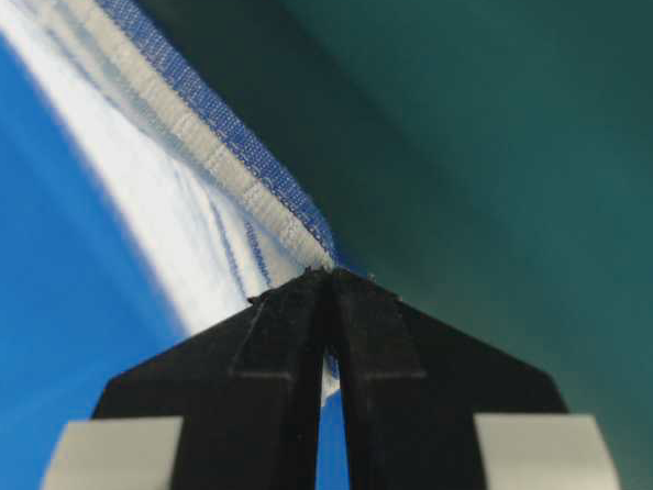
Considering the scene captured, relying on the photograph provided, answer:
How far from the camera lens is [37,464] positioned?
0.363 metres

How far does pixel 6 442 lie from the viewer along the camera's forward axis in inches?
14.29

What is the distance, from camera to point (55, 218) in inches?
15.71

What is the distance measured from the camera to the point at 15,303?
0.382 m

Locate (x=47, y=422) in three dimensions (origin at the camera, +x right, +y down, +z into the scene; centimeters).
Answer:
(-14.7, 9.4, 37.0)

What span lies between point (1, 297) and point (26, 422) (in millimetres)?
69

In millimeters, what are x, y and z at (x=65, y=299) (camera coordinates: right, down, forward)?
(-144, 30, 389)

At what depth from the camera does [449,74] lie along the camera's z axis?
0.249 meters

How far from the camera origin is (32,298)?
385mm

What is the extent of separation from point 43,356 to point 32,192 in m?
0.093

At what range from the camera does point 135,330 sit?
391mm

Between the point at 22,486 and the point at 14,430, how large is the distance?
29mm

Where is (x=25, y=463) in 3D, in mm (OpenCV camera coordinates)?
(-156, 113, 362)

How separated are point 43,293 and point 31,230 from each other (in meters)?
0.037

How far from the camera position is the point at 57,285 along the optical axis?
0.390 m

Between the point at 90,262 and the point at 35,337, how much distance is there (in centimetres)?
5.0

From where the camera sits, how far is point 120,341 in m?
0.388

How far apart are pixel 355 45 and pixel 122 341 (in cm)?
21.5
